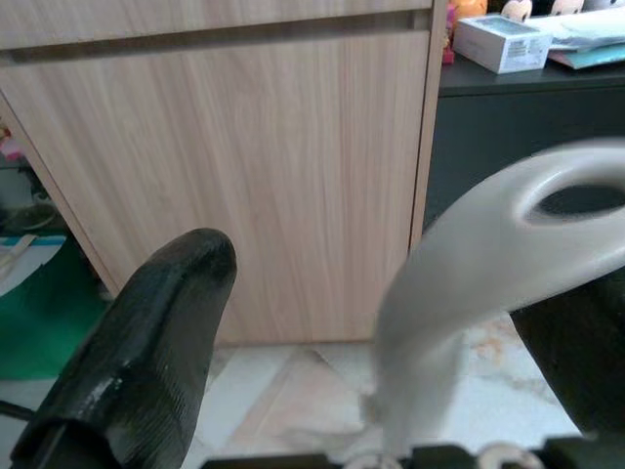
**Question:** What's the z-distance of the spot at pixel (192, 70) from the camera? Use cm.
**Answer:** 47.7

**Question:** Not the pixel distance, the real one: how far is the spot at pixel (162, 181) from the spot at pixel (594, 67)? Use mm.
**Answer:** 717

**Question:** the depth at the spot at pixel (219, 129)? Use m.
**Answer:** 0.527

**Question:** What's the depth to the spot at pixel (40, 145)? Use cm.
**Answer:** 54.7

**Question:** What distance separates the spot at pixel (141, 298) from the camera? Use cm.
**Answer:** 6.5

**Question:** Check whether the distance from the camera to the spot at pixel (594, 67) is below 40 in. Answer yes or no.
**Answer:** Yes.

